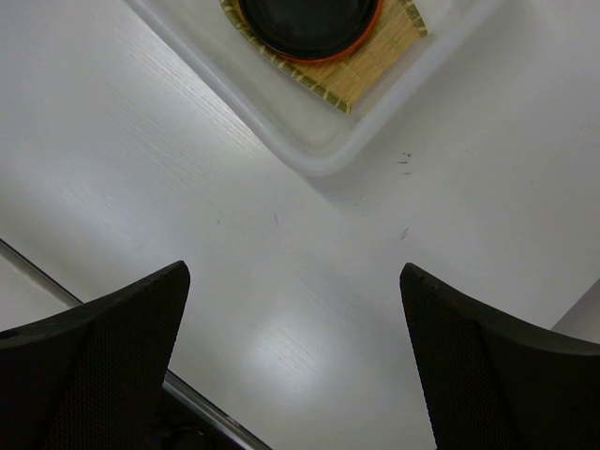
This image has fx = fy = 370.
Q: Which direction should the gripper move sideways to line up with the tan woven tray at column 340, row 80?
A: right
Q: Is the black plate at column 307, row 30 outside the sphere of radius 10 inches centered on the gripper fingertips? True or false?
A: true
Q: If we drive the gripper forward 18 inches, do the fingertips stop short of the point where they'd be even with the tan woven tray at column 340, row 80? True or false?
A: false
